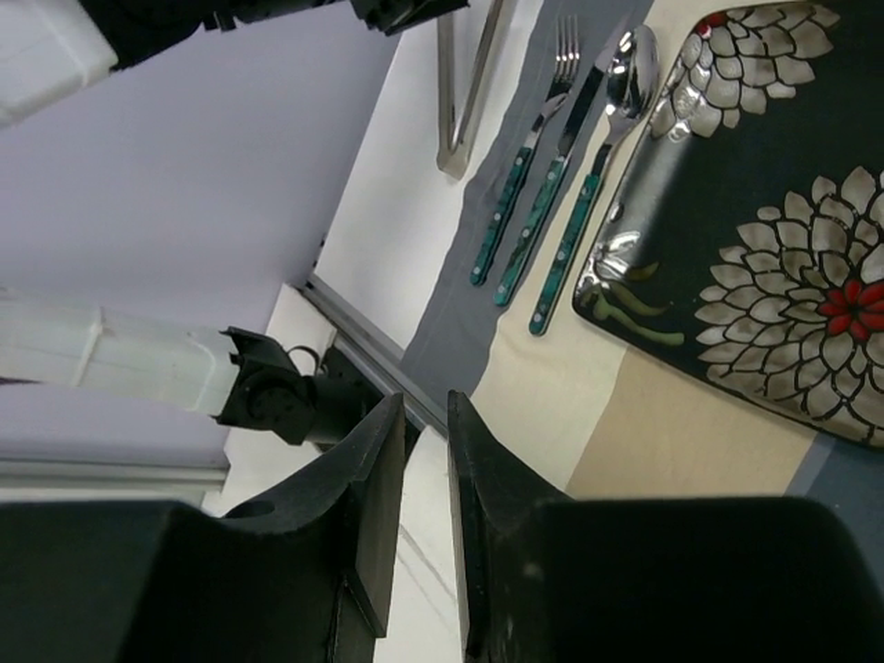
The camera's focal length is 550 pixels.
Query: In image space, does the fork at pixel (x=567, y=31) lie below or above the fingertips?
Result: above
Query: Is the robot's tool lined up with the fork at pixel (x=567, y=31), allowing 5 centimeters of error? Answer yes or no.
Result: no
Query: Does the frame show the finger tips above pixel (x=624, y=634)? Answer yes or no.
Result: yes
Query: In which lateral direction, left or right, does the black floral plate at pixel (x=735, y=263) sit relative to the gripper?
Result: right
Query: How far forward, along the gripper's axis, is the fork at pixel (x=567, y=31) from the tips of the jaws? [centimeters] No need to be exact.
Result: approximately 37 centimeters
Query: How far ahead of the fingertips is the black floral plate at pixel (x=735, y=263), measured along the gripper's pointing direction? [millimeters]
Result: approximately 131 millimeters
